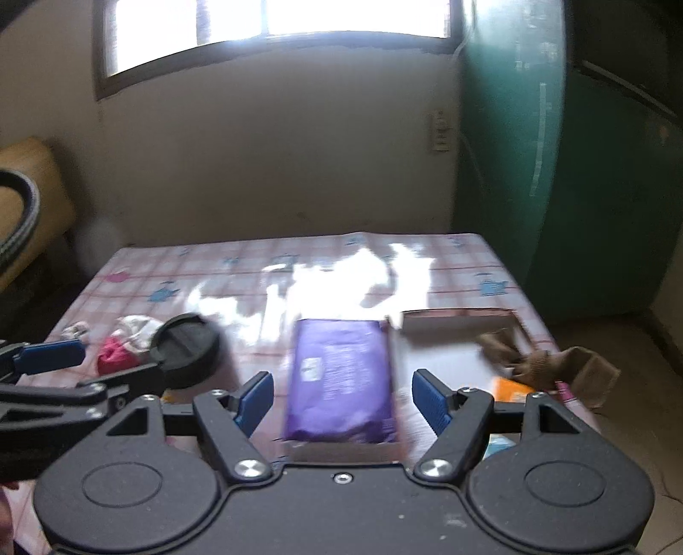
further back: the brown cloth at <538, 363> or the point at <316, 521>: brown cloth at <538, 363>
lens-to-cardboard box at <461, 320> distance (millimeters): 407
farther from camera (the point at <211, 132> vs the purple soft pack at <341, 379>): point at <211, 132>
